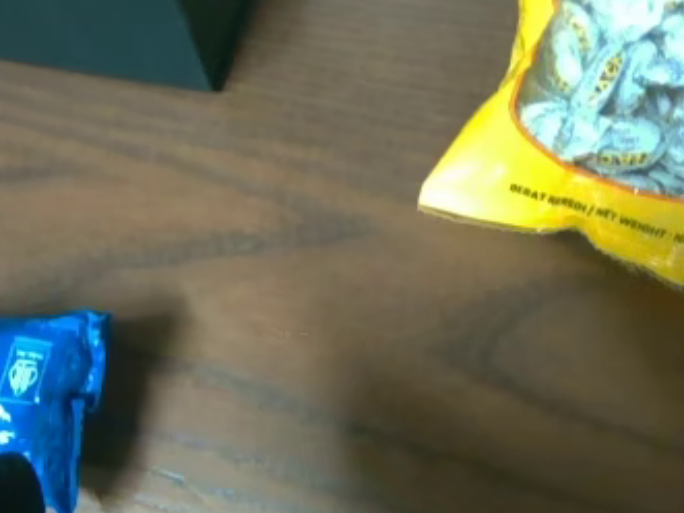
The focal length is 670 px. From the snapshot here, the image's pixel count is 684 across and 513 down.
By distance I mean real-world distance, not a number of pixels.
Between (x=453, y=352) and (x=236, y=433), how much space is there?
70 millimetres

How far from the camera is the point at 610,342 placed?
8.07 inches

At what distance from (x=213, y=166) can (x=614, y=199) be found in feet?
0.437

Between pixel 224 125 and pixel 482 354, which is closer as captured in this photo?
pixel 482 354

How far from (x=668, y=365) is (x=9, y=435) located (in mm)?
186

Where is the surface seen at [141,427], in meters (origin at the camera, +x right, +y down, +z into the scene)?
(-0.061, 0.052, 0.205)

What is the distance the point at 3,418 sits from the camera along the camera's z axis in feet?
0.558

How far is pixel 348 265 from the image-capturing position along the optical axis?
0.220 meters

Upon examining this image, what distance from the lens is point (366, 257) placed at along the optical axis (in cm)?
22.1

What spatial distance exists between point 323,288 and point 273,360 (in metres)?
0.028

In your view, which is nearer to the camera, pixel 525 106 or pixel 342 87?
pixel 525 106

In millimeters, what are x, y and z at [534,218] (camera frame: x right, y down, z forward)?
(58, -12, 201)

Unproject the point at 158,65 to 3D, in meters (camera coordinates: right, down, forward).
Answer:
(-0.065, -0.068, 0.239)

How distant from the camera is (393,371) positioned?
0.206 m

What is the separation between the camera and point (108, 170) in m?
0.240

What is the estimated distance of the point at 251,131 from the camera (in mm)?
243

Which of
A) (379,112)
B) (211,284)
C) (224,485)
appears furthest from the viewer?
(379,112)

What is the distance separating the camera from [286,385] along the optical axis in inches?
8.13

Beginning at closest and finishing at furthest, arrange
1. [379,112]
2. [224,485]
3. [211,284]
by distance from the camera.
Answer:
[224,485], [211,284], [379,112]

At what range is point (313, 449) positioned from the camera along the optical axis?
19.9 cm

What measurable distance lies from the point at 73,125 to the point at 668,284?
0.692ft

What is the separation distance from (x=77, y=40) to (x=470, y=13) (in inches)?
5.70
